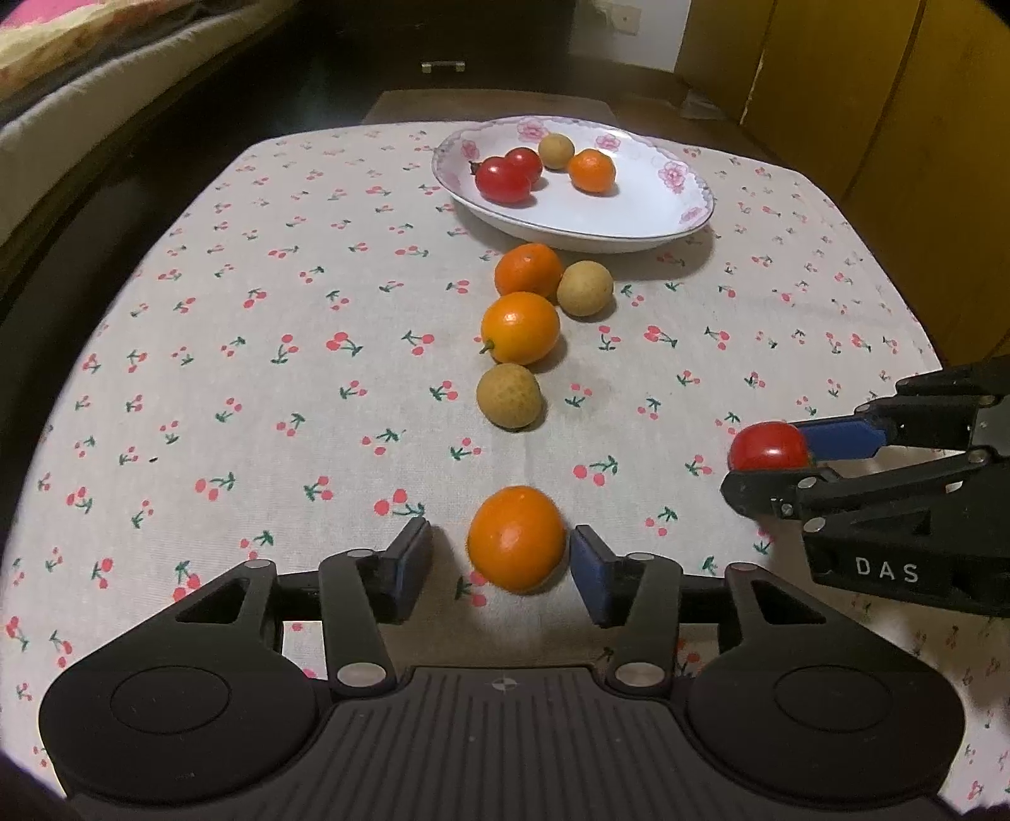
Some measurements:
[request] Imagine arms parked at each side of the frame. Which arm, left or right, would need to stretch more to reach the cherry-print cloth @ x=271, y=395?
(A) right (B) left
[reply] A
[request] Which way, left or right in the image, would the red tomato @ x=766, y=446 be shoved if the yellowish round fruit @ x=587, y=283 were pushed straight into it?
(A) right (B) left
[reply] A
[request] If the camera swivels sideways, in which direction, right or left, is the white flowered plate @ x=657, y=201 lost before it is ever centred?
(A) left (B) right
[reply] A
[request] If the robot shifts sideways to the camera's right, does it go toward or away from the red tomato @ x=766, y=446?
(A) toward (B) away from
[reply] A
